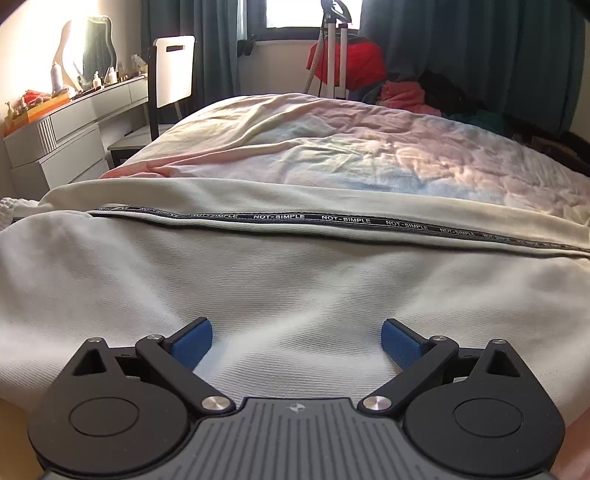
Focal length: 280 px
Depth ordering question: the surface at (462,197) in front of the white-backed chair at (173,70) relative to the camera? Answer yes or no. yes
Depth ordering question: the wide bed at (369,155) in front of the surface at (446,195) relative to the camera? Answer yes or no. no
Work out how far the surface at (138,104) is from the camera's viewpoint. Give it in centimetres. about 111.8cm
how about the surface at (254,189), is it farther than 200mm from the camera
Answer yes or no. yes
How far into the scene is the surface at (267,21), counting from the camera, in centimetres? about 134.4cm
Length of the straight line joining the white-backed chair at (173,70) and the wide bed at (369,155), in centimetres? about 120.8cm
